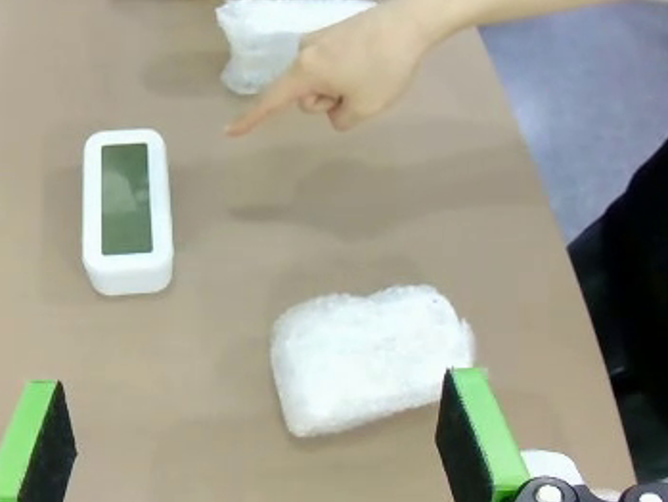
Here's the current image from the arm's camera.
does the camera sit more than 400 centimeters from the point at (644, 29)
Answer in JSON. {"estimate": false}
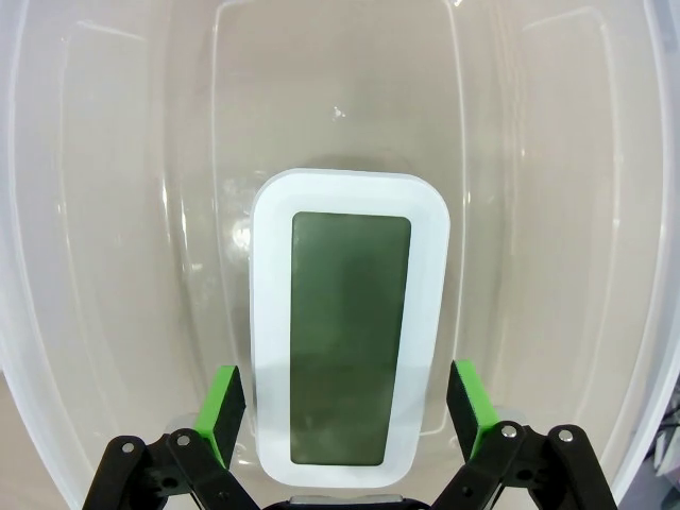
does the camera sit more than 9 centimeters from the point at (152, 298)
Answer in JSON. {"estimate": true}
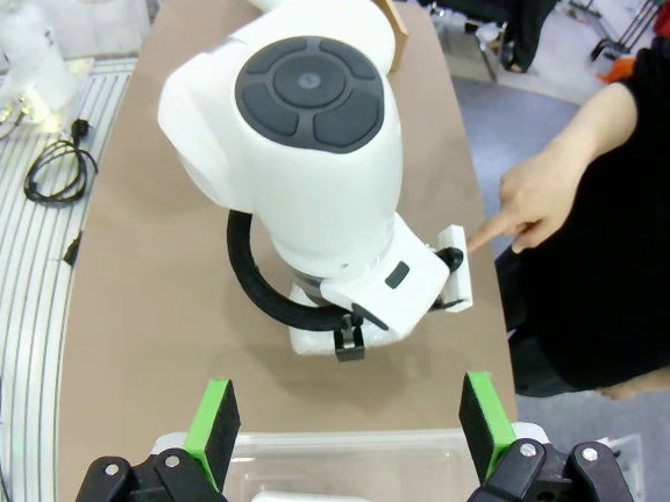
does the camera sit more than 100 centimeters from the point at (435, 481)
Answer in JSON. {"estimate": false}
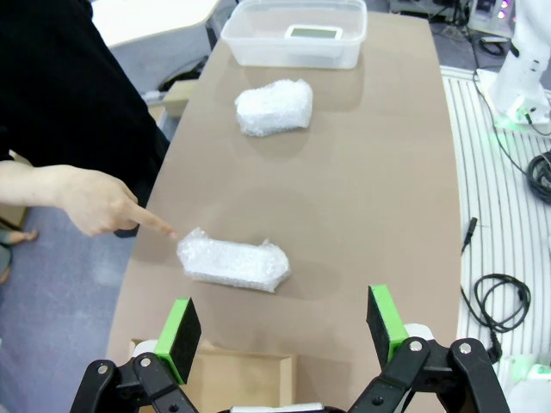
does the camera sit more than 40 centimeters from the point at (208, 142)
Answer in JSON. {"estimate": true}
